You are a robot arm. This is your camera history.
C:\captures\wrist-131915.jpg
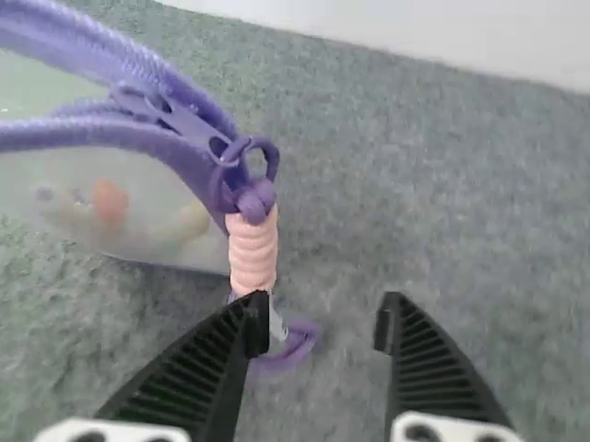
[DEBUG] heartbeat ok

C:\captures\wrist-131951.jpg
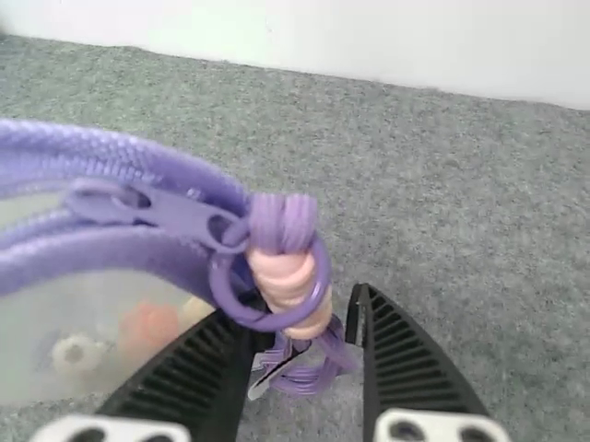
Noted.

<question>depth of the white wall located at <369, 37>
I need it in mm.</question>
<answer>Somewhere near 387 millimeters.</answer>
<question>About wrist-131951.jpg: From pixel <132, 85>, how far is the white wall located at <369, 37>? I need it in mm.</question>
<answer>239 millimeters</answer>
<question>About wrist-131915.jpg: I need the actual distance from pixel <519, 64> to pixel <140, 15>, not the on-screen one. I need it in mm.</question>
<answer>About 386 millimeters apart.</answer>
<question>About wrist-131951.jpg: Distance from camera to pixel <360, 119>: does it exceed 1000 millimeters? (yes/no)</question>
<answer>no</answer>
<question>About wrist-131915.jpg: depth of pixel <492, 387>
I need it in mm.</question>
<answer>Roughly 252 millimeters from the viewpoint.</answer>
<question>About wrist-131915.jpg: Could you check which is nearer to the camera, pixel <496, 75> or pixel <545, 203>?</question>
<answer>Pixel <545, 203>, by the look of it.</answer>
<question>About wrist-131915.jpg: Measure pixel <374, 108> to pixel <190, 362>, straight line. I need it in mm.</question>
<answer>About 327 millimeters.</answer>
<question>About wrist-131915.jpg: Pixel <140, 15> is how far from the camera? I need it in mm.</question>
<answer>That's 438 millimeters.</answer>
